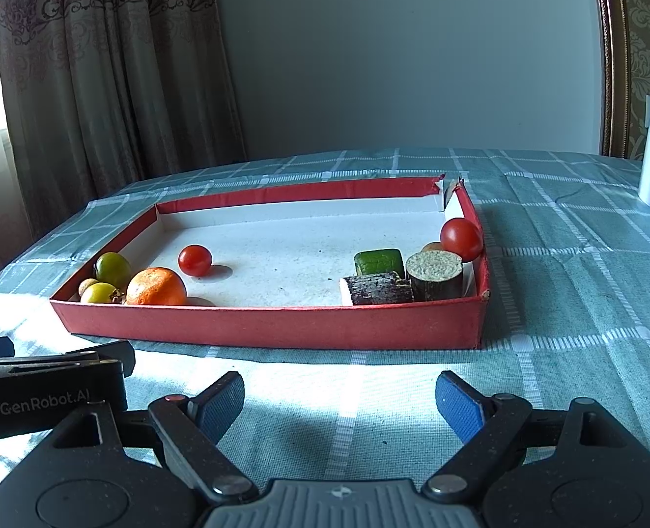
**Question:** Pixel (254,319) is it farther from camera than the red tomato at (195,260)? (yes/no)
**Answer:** no

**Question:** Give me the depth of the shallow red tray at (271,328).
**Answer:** 19.3 centimeters

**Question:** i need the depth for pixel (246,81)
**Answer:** 119.9 centimeters

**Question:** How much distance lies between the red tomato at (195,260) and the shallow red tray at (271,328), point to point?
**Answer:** 11.8 centimeters

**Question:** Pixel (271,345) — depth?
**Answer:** 20.2 centimeters

